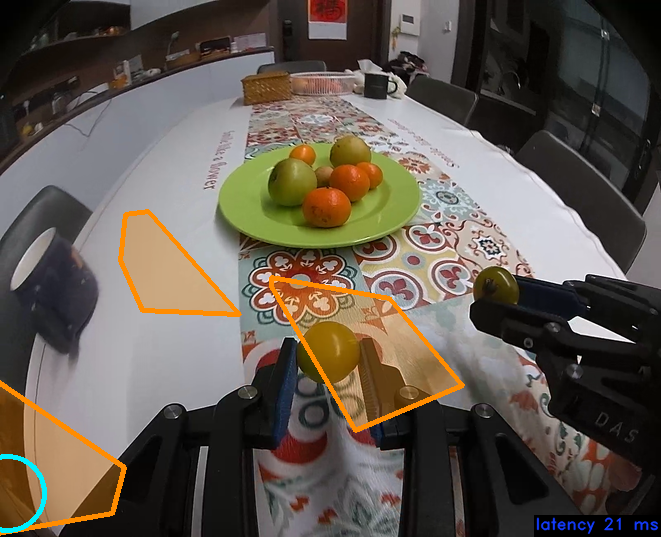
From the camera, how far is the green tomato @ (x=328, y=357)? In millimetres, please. 105
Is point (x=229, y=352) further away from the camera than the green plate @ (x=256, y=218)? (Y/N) N
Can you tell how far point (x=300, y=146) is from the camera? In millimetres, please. 286
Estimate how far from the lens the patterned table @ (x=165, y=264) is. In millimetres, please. 209
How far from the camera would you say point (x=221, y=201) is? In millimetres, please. 234
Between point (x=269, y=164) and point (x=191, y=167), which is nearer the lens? point (x=269, y=164)
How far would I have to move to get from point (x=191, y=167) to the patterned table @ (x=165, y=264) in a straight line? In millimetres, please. 229
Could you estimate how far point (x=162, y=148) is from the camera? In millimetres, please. 446
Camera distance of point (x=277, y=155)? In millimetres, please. 306
